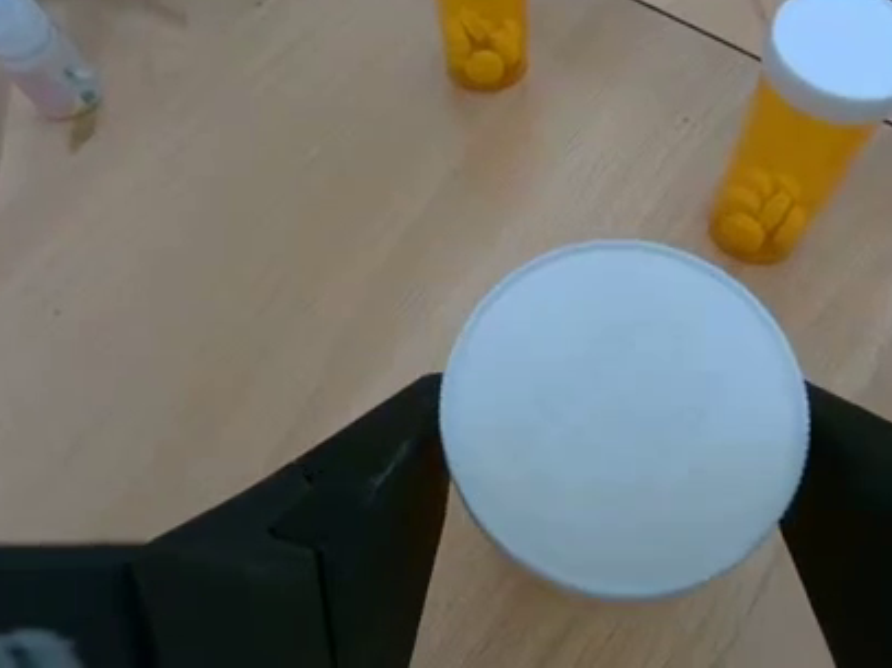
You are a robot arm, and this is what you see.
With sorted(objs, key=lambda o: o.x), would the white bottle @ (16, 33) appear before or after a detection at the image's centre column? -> before
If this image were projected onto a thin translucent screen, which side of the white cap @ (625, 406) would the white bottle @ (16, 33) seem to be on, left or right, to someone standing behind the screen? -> right
